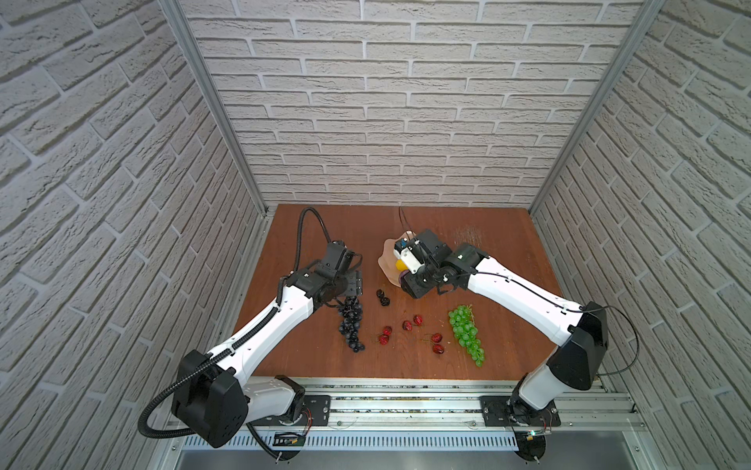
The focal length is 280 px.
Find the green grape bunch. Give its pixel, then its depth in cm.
(462, 319), 88.4 cm
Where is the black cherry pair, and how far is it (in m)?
(385, 301), 0.944 m
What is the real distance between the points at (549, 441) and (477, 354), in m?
0.25
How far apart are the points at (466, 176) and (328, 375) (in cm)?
88.6
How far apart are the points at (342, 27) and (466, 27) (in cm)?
33.6
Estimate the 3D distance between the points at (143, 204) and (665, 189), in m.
1.22
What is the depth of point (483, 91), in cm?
90.4
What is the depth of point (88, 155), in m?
0.51
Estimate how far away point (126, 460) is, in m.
0.61
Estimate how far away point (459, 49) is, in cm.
80.7
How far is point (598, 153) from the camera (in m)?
0.91
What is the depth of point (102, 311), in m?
0.55
